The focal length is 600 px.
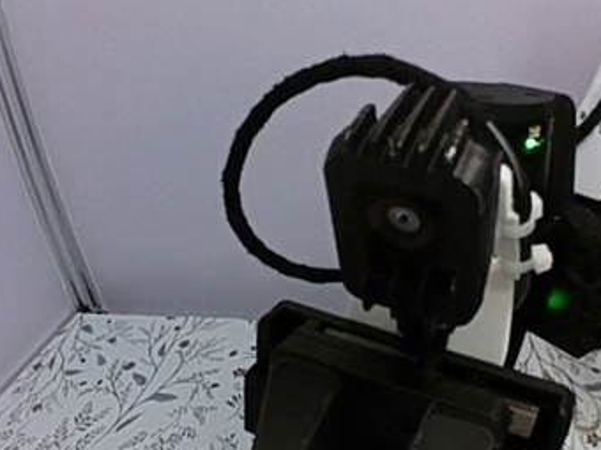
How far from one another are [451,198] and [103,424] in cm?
60.0

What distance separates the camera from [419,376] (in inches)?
6.35

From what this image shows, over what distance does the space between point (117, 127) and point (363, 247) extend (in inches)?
27.18

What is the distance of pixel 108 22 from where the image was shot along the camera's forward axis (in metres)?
0.700

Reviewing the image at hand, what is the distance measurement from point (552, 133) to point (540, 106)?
0.014 metres

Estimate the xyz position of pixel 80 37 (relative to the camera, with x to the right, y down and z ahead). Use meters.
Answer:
(-0.285, -0.242, 0.721)

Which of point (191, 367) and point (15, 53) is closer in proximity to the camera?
point (191, 367)

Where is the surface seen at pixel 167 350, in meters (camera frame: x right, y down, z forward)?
(-0.166, 0.155, 0.726)

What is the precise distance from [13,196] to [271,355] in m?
0.744

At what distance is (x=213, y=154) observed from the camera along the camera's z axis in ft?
2.428

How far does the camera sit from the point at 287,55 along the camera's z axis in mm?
654

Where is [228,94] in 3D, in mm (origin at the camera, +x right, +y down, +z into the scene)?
(-85, -154, 697)

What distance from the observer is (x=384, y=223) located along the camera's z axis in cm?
13.0

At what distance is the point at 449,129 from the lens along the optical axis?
12.0 cm

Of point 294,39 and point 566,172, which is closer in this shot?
point 566,172

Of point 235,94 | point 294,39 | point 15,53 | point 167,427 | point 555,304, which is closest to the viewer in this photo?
point 555,304

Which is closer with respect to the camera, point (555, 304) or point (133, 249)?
point (555, 304)

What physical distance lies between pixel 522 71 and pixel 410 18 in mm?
128

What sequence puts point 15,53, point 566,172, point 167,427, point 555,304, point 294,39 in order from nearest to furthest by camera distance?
point 566,172 → point 555,304 → point 167,427 → point 294,39 → point 15,53

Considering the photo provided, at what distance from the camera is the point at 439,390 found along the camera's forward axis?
0.511 feet

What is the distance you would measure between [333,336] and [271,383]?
0.084ft

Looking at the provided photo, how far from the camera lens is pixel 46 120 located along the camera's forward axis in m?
0.796

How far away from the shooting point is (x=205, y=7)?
2.154ft
